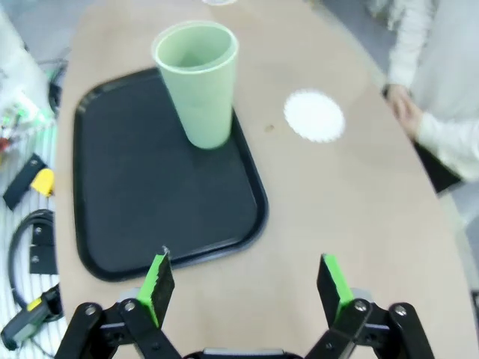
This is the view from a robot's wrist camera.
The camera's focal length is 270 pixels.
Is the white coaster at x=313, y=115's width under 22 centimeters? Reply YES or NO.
YES
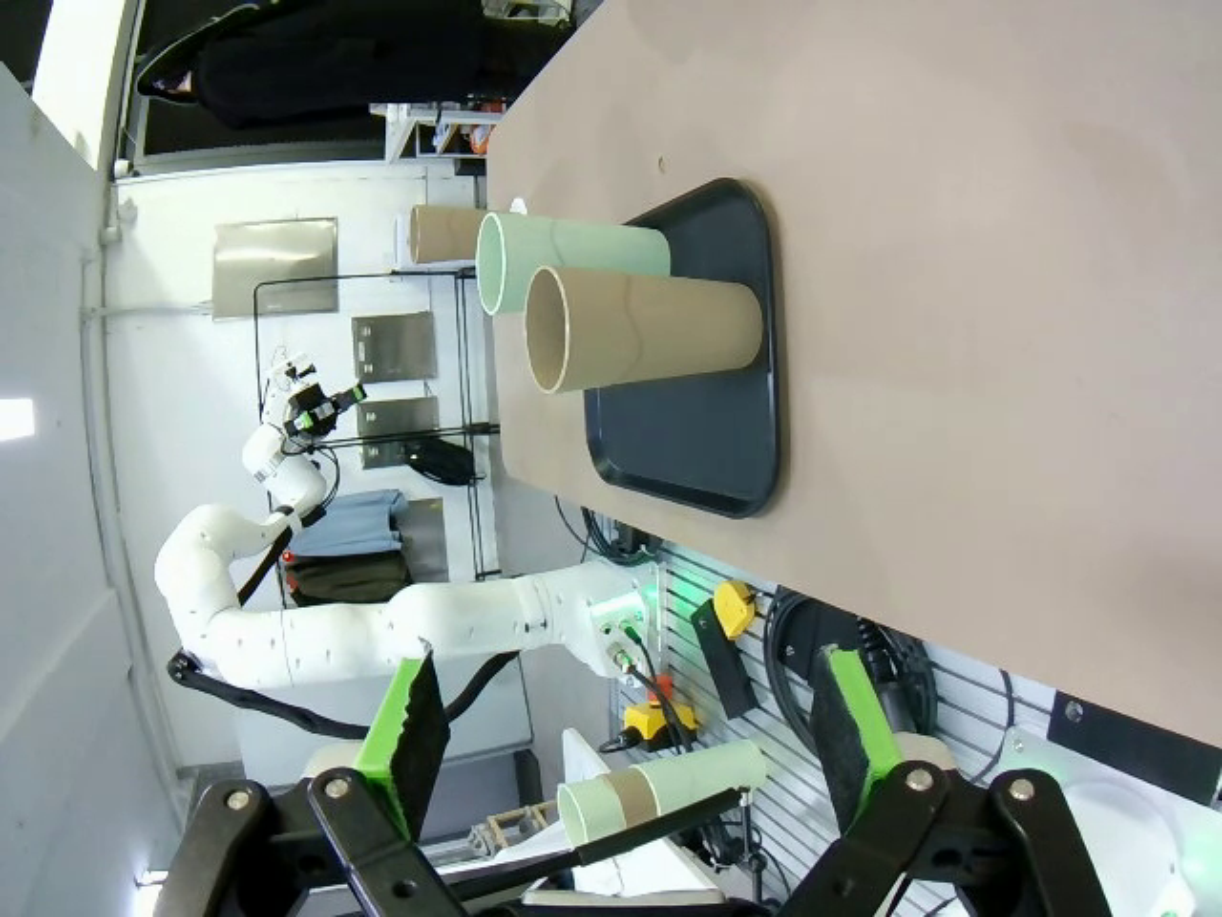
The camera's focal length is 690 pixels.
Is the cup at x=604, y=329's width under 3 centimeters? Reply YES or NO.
NO
